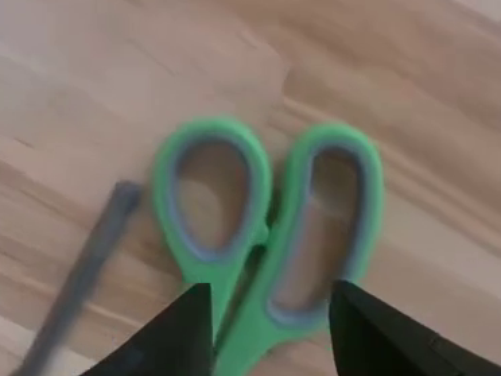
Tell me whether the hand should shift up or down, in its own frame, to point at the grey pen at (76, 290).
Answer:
down
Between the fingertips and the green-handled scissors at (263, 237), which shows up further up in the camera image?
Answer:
the green-handled scissors at (263, 237)
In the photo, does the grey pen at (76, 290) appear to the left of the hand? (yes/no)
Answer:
yes
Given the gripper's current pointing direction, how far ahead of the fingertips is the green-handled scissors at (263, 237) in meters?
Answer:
~0.038 m
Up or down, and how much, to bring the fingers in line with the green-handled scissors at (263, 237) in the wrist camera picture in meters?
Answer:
0.001 m up
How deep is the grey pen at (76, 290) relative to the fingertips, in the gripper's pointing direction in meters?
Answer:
~0.044 m
